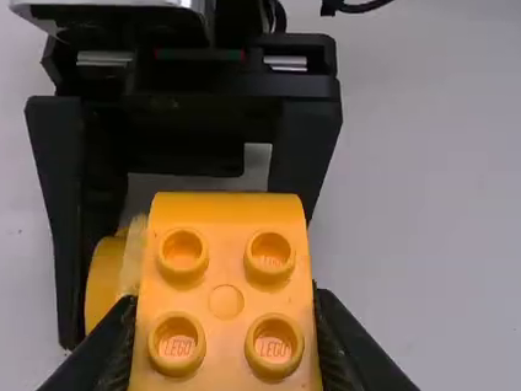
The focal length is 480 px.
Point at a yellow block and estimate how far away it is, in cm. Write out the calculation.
Pixel: (226, 269)
Endpoints: (137, 314), (312, 314)
Size in pixels = 312 - 137 = 175 px
Real size ≈ 3.0 cm
Depth = focal length · real size / size in pixels = 480 · 3.0 / 175 = 8.2 cm
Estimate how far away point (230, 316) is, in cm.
8.2
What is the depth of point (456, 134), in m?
0.248
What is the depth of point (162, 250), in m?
0.087
